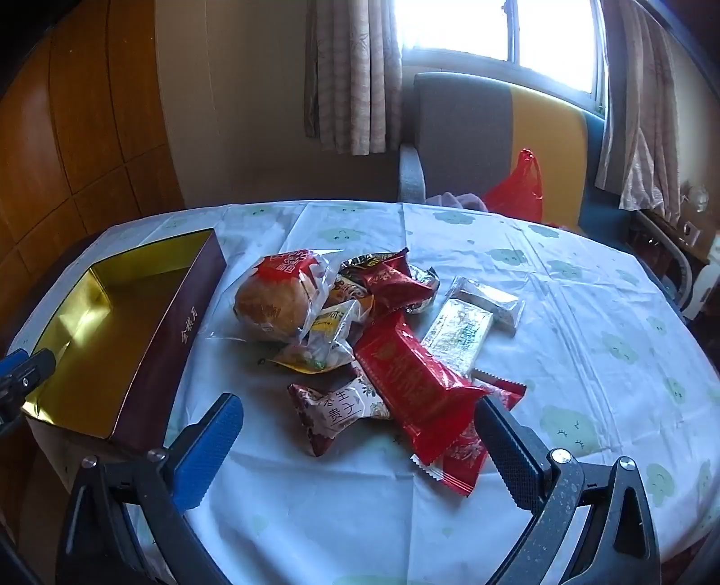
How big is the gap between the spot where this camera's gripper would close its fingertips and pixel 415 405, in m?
0.065

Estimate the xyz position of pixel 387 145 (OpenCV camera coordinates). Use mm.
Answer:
(122, -709, 1004)

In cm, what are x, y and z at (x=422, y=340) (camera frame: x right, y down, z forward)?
(5.2, 2.2, 22.3)

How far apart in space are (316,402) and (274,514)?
0.273ft

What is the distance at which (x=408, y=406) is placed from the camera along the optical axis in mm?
178

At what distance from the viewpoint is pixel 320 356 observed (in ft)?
0.636

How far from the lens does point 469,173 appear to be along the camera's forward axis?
910mm

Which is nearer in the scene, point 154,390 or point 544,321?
point 154,390

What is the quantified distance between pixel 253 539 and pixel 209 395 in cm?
12.1

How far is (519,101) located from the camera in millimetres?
684

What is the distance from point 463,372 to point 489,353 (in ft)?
0.181

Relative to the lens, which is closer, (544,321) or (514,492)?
(514,492)

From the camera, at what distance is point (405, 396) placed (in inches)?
7.15

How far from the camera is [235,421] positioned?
101mm

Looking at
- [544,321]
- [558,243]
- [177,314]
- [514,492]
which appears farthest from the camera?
[558,243]

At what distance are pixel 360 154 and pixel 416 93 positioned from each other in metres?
0.350

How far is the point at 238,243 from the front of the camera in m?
0.370

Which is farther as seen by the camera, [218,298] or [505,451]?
[218,298]

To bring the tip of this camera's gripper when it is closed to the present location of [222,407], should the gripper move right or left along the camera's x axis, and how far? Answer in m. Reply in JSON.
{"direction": "left", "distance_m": 0.054}

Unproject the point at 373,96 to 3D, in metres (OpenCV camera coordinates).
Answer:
(0.055, -0.818, 0.804)

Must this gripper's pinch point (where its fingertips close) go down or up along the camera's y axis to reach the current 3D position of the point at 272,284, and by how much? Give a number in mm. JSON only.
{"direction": "up", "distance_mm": 59}

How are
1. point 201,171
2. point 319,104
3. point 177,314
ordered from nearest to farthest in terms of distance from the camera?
point 177,314 < point 319,104 < point 201,171

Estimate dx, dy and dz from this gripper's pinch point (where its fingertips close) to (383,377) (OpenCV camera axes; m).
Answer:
(0.016, 0.009, 0.066)

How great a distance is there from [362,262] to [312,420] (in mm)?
179

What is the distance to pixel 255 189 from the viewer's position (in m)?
1.411

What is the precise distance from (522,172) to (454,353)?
0.647m

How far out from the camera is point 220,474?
0.499ft
